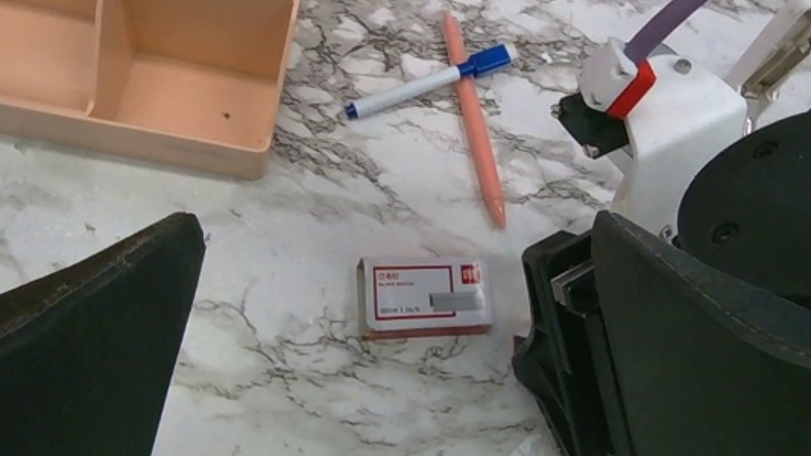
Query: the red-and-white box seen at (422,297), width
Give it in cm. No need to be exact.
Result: 4 centimetres.
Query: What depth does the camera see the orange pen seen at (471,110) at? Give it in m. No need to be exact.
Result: 0.39 metres.
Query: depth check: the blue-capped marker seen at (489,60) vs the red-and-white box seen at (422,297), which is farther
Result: The blue-capped marker.
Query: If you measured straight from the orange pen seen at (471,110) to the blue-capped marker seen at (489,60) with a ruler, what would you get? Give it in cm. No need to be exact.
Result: 3 centimetres.
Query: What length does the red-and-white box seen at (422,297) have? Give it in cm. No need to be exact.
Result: 7 centimetres.
